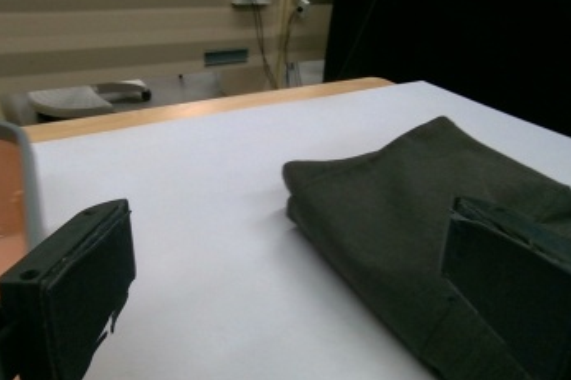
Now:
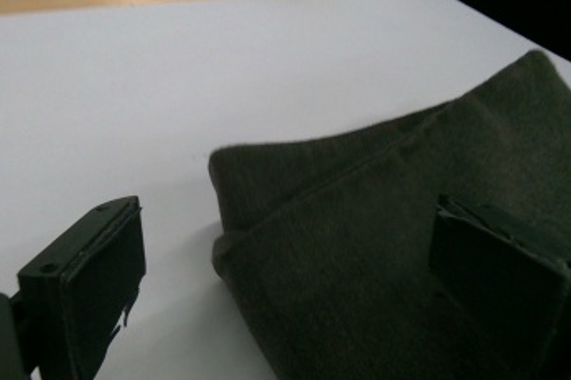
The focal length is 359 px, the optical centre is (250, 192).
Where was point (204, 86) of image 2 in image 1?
[273, 152]
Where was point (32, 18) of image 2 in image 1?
[172, 123]
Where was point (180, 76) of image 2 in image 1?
[259, 147]
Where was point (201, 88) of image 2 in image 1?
[272, 153]
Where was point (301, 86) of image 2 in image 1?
[332, 149]
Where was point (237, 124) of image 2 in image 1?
hidden
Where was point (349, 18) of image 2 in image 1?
[363, 108]
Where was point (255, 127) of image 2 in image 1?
hidden
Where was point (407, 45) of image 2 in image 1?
[405, 121]
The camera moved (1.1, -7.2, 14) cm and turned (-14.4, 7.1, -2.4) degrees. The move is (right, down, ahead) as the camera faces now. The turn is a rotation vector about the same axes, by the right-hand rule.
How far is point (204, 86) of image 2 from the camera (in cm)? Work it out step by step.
In image 1: (273, 152)
Lens distortion: small
Corrected for the turn = (273, 152) rotated by (14.4, -7.1, 2.4) degrees = (232, 56)
Parallax in y = 56 - 86 = -30 px
Pixels from centre = 56 - 192 = -136 px
Depth = (focal length * move down - pixels from centre * move ahead) / parallax = (359 * (-7.2) - (-136) * 14) / (-30) = (-2584.8 - (-1904)) / (-30) = -680.8 / (-30) = 22.7 cm
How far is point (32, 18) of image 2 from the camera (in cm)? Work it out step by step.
In image 1: (172, 123)
Lens distortion: small
Corrected for the turn = (172, 123) rotated by (14.4, -7.1, 2.4) degrees = (120, 13)
Parallax in x = 120 - 32 = 88 px
Pixels from centre = 120 - 250 = -130 px
Depth = (focal length * move right - pixels from centre * move ahead) / parallax = (359 * 1.1 - (-130) * 14) / 88 = (394.9 - (-1820)) / 88 = 2214.9 / 88 = 25.2 cm
